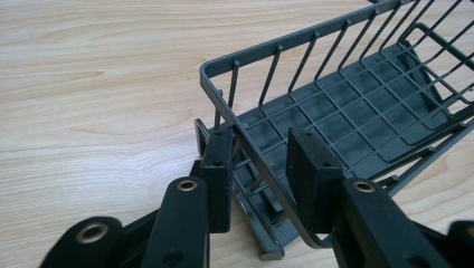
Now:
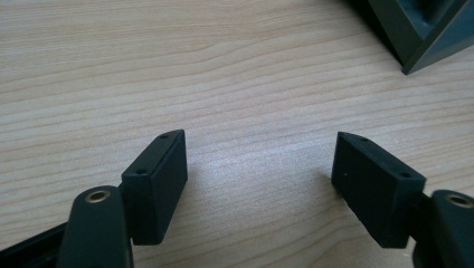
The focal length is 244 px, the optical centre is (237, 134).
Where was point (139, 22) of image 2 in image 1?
[51, 210]
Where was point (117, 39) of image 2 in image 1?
[27, 235]
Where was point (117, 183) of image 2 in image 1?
on the gripper
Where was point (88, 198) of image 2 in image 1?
on the gripper
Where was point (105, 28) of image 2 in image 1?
[14, 220]
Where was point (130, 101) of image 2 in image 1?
out of view
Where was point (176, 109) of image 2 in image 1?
out of view
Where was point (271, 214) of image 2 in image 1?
out of view
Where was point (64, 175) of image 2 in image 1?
out of view
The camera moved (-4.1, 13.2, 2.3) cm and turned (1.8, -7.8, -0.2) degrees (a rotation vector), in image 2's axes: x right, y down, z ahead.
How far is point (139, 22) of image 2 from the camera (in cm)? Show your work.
Same point in image 1: (51, 210)
Lens distortion: small
With the camera's turn undone = (51, 210) rotated by (-1.8, 7.8, 0.2) degrees = (97, 211)
Parallax in y = 211 - 22 = 189 px
Pixels from centre = 211 - 134 = 77 px
Depth = (focal length · move down - pixels from centre · move ahead) / parallax = (244 · 13.2 - 77 · 2.3) / 189 = (3220.8 - 177.1) / 189 = 3043.7 / 189 = 16.1 cm
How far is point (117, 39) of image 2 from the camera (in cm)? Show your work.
Same point in image 1: (27, 235)
Lens distortion: small
With the camera's turn undone = (27, 235) rotated by (-1.8, 7.8, 0.2) degrees = (77, 233)
Parallax in y = 233 - 39 = 194 px
Pixels from centre = 233 - 134 = 99 px
Depth = (focal length · move down - pixels from centre · move ahead) / parallax = (244 · 13.2 - 99 · 2.3) / 194 = (3220.8 - 227.7) / 194 = 2993.1 / 194 = 15.4 cm
